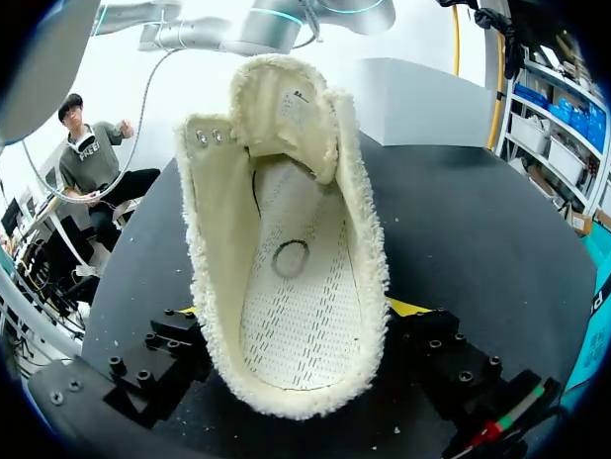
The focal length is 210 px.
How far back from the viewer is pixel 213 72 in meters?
1.00

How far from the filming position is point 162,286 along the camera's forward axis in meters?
0.13

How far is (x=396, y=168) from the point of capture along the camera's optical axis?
236mm

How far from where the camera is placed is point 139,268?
0.475ft

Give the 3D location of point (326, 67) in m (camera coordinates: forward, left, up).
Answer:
(1.116, -0.143, 1.116)

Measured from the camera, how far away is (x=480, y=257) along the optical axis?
0.418ft

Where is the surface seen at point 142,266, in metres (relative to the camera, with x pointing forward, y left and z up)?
(0.147, 0.150, -0.034)

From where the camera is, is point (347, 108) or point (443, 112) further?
point (443, 112)

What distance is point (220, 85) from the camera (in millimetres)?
1086

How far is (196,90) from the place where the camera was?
1.06 metres

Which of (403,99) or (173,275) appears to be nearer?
(173,275)

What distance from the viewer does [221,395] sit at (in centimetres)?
7.8

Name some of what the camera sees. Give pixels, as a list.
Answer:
- shoe (297, 238)

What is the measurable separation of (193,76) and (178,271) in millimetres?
1514

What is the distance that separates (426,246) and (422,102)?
0.25 meters

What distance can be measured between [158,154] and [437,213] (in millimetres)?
1809

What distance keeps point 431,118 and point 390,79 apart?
0.346 feet

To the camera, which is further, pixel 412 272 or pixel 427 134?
pixel 427 134
